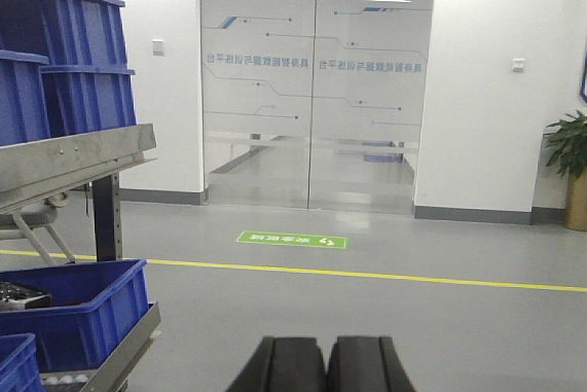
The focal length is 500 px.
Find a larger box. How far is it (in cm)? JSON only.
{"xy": [22, 87], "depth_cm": 87.8}
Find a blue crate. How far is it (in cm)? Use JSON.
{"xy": [99, 297], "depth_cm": 121.8}
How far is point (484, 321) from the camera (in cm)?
238.6
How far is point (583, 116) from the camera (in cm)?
404.7
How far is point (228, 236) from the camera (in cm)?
354.4
